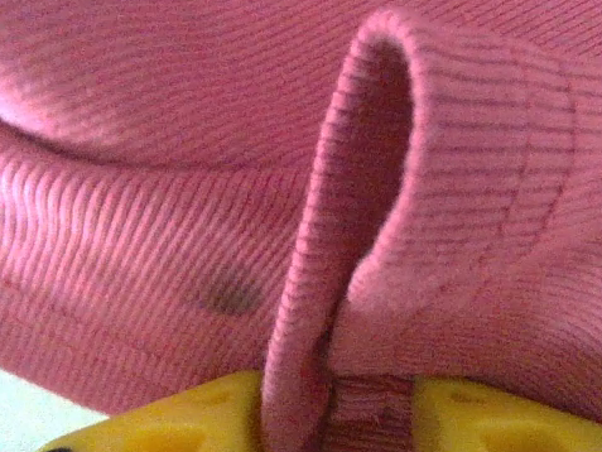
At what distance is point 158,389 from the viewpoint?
94 mm

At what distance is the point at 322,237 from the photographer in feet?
0.201

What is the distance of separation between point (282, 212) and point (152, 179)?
2.2 centimetres

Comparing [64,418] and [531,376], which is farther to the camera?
[64,418]

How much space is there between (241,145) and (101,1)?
0.032m

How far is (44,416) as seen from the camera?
0.100 m

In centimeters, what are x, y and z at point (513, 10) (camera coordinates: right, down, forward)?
(3.9, -4.0, 8.7)

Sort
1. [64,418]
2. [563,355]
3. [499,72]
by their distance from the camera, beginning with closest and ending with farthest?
[499,72] < [563,355] < [64,418]

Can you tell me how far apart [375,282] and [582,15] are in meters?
0.069

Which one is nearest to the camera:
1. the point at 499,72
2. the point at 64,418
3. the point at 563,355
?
the point at 499,72

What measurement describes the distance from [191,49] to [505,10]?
0.187 feet

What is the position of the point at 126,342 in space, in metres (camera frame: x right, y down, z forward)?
(-0.031, 0.021, 0.092)

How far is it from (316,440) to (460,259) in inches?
1.85

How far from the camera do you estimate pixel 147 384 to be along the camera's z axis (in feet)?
0.309

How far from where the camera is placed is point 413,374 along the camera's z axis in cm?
8.4

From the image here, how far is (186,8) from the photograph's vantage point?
0.085 m

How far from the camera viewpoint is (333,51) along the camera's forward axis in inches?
3.46

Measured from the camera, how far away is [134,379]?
0.094 m

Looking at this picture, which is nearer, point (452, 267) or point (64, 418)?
point (452, 267)

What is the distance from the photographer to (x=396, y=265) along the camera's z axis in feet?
0.187

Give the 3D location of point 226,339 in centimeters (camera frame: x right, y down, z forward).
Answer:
(-1.3, 2.0, 9.0)

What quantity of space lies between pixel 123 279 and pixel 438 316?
0.052 m

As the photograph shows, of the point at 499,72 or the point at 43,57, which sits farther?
the point at 43,57
